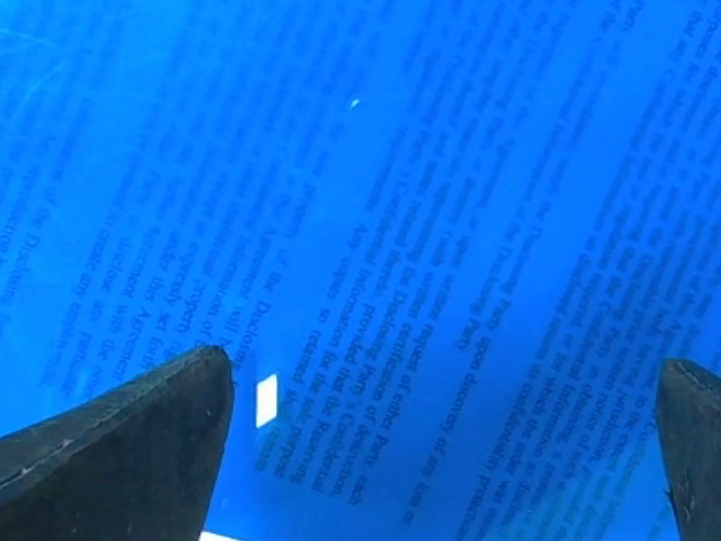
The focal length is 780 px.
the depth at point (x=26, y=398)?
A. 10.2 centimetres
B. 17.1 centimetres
B. 17.1 centimetres
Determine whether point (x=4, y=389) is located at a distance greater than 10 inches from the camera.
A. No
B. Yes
A. No
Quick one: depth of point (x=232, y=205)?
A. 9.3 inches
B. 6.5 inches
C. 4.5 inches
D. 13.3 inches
B. 6.5 inches
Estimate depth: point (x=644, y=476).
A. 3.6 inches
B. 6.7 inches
B. 6.7 inches
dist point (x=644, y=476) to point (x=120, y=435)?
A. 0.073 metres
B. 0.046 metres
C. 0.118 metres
C. 0.118 metres
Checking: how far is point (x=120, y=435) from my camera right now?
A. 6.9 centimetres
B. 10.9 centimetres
B. 10.9 centimetres
